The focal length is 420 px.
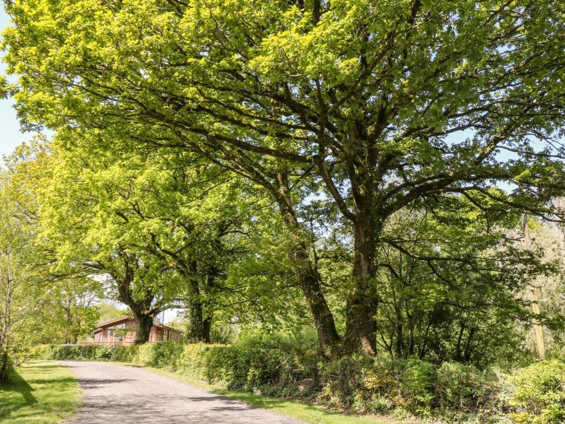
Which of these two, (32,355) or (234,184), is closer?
(32,355)

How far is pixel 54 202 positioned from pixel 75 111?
1373 cm

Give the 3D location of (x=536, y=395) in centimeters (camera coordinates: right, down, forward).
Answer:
(464, 335, 772)

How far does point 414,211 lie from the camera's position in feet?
54.5

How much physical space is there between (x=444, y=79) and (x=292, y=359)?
9413mm

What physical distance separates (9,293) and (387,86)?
9769mm

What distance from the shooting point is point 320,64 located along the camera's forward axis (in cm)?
730

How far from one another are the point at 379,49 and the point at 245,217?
13.0 meters

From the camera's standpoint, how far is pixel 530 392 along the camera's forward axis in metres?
7.80

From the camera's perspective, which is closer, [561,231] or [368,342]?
[368,342]

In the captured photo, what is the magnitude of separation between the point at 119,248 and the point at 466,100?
21438 mm

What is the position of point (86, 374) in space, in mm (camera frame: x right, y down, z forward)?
(-8648, 7179, 18880)

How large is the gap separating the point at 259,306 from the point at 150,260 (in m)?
6.08

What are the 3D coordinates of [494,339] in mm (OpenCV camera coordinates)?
(7986, 4806, 15927)

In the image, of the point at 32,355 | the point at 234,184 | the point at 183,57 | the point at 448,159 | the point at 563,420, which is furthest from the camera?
the point at 234,184

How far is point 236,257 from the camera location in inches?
865

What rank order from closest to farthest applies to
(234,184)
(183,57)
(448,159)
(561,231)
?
1. (183,57)
2. (448,159)
3. (234,184)
4. (561,231)

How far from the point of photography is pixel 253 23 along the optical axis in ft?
28.4

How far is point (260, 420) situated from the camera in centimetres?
924

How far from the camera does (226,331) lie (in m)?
33.7

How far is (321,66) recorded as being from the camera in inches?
288

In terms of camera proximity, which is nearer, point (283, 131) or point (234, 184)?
point (283, 131)

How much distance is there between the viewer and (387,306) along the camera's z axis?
45.7 feet
